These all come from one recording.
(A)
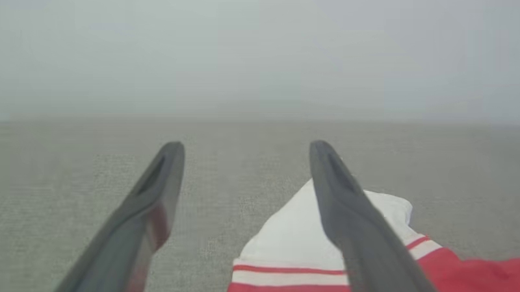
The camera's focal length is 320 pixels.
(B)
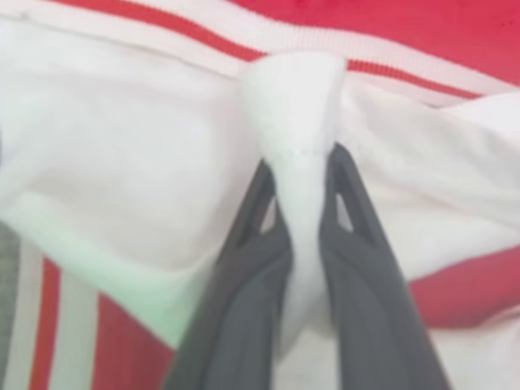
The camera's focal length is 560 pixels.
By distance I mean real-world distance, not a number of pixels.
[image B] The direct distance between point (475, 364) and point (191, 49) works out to 4 inches.
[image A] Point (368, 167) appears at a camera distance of 14 inches.
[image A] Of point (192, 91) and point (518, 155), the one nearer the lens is point (518, 155).
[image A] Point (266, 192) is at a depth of 12 inches.
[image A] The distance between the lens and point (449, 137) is 17 inches.
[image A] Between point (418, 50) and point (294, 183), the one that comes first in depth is point (294, 183).
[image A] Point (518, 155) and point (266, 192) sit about 13 inches from each other.
